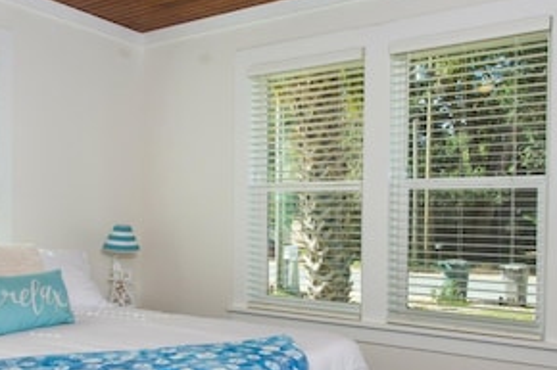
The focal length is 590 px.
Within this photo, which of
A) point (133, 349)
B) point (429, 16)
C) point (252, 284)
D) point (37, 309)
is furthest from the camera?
point (252, 284)

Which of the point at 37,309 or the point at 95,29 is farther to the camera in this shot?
the point at 95,29

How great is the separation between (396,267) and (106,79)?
2.47 meters

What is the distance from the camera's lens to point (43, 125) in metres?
3.85

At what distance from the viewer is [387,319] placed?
3439 mm

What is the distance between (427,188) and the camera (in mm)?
3389

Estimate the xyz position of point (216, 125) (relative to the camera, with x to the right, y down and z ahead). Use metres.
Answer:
(-0.44, -0.41, 4.22)

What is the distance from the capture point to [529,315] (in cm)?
306

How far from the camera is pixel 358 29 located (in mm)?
3637

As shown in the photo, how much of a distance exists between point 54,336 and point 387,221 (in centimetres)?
191

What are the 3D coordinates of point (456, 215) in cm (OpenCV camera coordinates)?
(99, 18, 330)

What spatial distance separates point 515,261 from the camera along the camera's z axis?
3.11m

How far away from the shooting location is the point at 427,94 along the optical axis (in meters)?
3.43

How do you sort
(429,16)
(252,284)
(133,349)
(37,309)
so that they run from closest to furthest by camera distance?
(133,349) < (37,309) < (429,16) < (252,284)

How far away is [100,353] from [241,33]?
259 centimetres

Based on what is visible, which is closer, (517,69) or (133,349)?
(133,349)

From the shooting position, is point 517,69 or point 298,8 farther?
point 298,8

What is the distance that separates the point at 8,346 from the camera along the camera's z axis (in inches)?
94.2

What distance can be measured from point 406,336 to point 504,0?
6.16 ft

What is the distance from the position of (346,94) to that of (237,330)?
1738mm

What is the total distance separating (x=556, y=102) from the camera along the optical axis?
9.79ft

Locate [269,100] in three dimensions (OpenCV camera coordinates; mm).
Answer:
(-61, -566, 4087)

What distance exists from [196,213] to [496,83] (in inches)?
86.1
